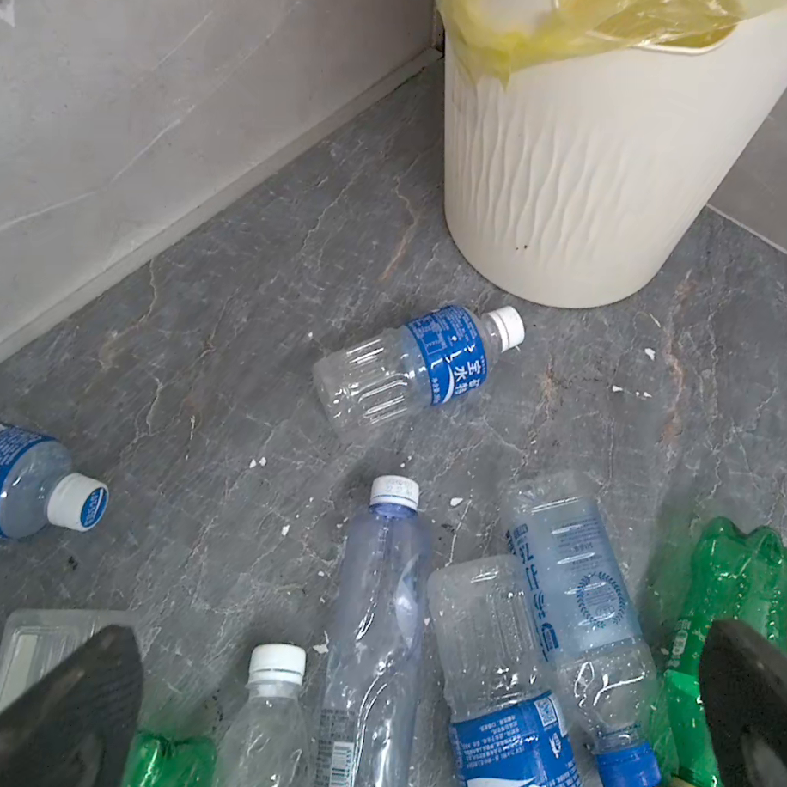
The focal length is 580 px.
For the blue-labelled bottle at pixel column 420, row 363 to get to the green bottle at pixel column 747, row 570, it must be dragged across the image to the right.
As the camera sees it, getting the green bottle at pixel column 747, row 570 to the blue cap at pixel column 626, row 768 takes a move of 8.5 cm to the left, 8.5 cm down and 3.7 cm back.
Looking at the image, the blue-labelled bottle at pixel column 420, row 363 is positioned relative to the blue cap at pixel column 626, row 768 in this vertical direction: up.
